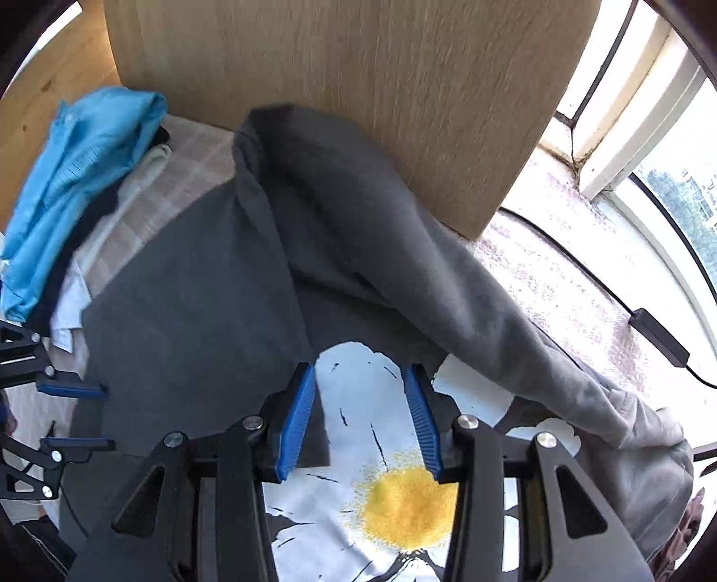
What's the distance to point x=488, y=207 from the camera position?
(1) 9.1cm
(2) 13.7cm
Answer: (2)
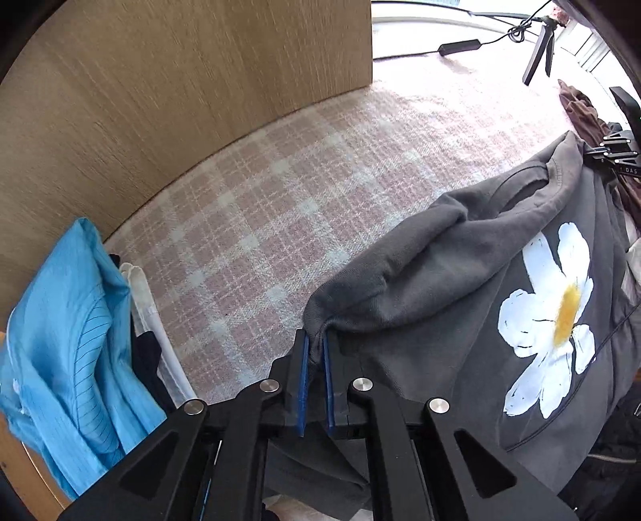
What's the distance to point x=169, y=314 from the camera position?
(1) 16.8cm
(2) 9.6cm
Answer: (1)
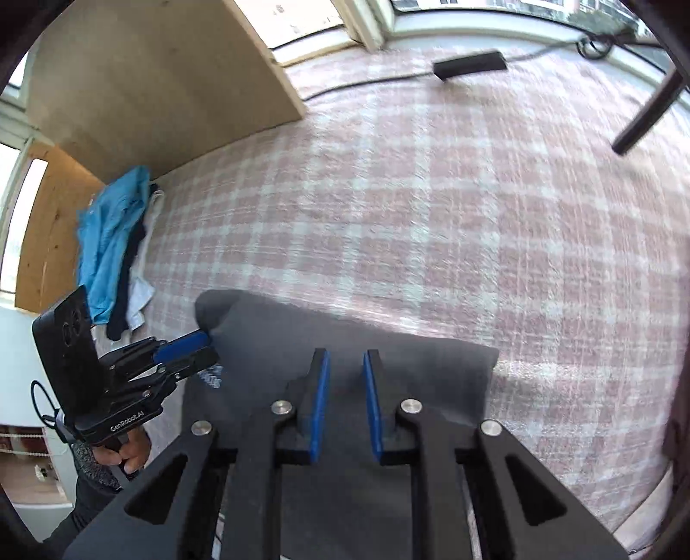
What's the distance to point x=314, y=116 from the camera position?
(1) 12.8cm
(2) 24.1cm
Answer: (2)
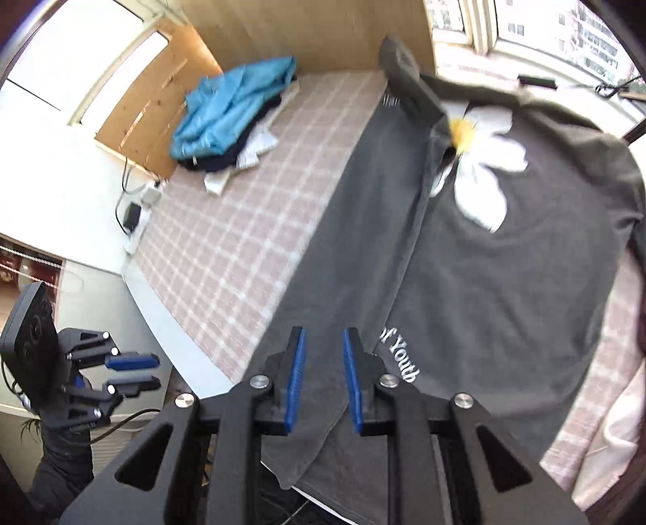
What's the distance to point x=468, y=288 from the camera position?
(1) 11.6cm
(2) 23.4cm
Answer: (2)
